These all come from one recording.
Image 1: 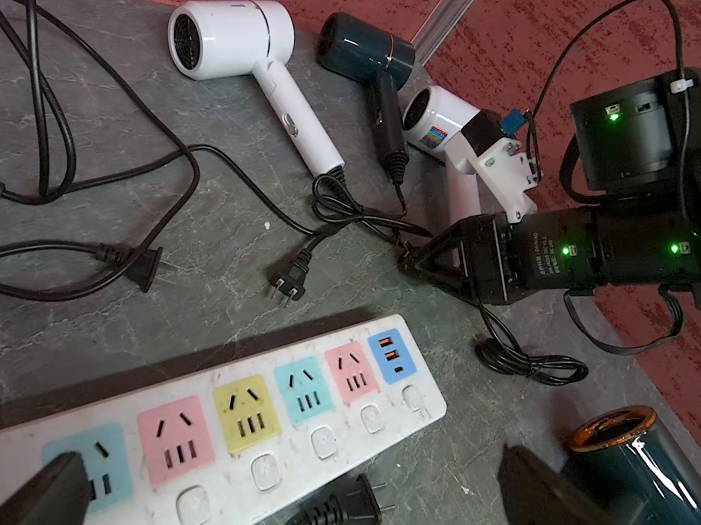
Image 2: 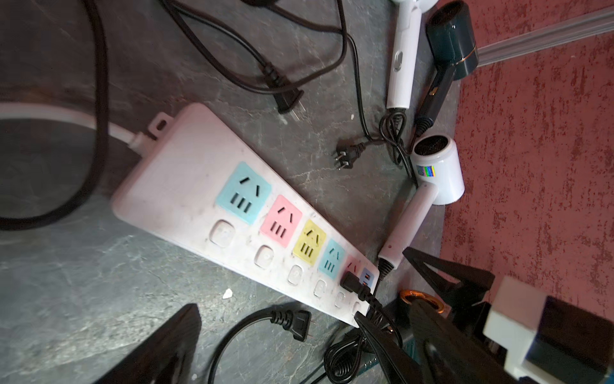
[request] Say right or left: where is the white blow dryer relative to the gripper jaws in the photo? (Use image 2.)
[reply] Right
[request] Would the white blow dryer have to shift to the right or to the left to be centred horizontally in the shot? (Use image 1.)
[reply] Right
